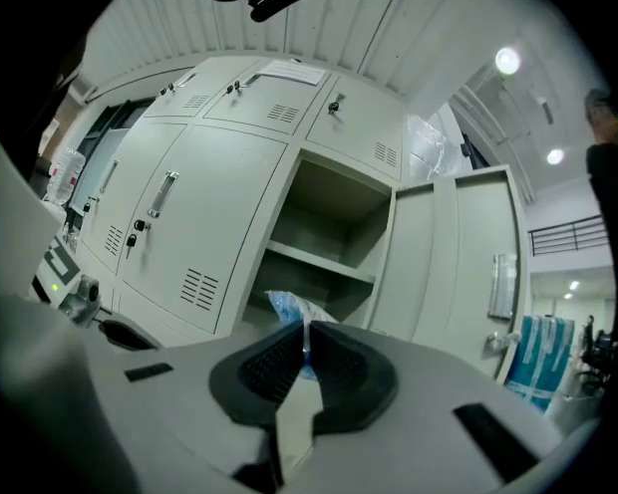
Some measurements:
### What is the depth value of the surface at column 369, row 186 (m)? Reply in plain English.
Relative to the camera, the surface at column 369, row 186 sits at a depth of 0.351 m.

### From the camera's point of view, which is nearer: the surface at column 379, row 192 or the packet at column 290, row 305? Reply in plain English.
Of the surface at column 379, row 192 and the packet at column 290, row 305, the lower depth value goes to the packet at column 290, row 305.

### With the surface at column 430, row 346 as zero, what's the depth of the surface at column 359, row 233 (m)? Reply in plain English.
Measured from the camera, the surface at column 359, row 233 sits behind the surface at column 430, row 346 by 0.403 m.

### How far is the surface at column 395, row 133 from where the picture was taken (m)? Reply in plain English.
Measured from the camera, the surface at column 395, row 133 is 0.365 m away.

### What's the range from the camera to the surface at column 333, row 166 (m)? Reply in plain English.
The surface at column 333, row 166 sits 0.325 m from the camera.

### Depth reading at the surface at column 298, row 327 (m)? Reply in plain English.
The camera sees the surface at column 298, row 327 at a depth of 0.100 m.

